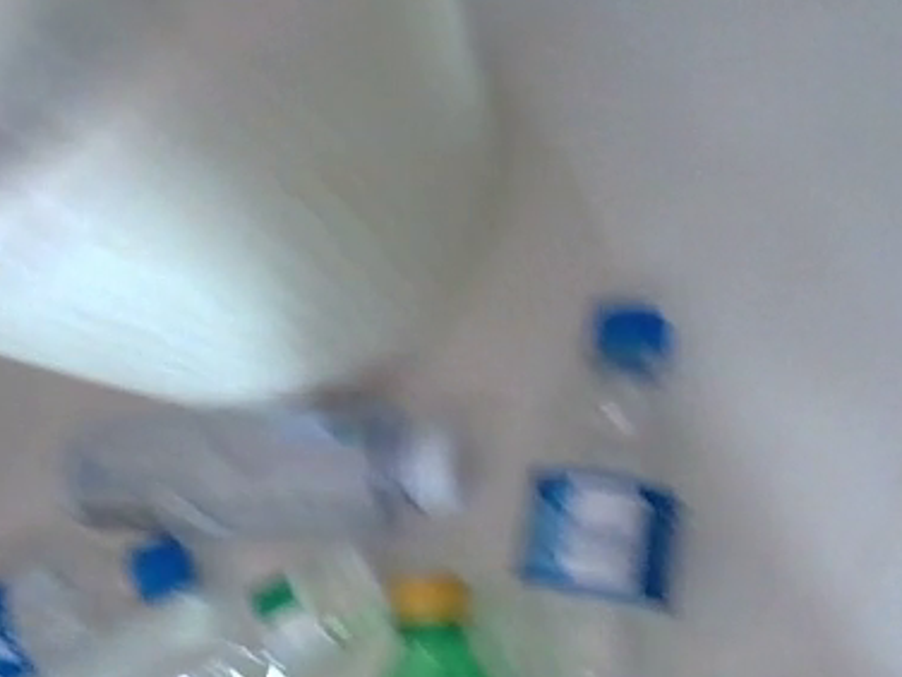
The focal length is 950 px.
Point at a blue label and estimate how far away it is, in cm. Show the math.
Pixel: (603, 526)
Edge pixels: (531, 523), (673, 545)
Size in the image = sqrt((673 - 531)**2 + (545 - 523)**2) = 144 px
True size ~ 5.0 cm
Distance from the camera = focal length * true size / size in the image = 950 * 5.0 / 144 = 33.0 cm
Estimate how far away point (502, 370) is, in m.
0.405
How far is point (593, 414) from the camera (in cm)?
38.9
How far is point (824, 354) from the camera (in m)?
0.362
